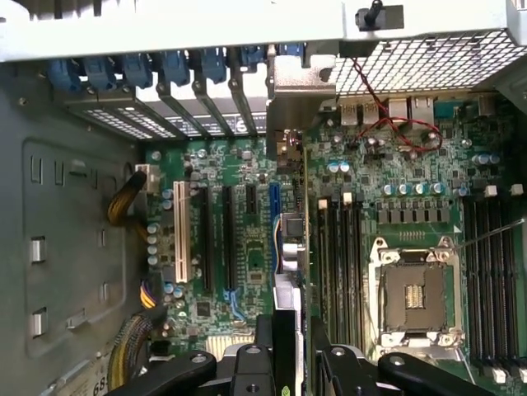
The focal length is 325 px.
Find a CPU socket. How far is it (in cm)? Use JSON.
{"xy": [416, 289], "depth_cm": 27.4}
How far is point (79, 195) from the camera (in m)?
0.209
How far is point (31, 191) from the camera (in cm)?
16.8
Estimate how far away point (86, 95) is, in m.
0.181
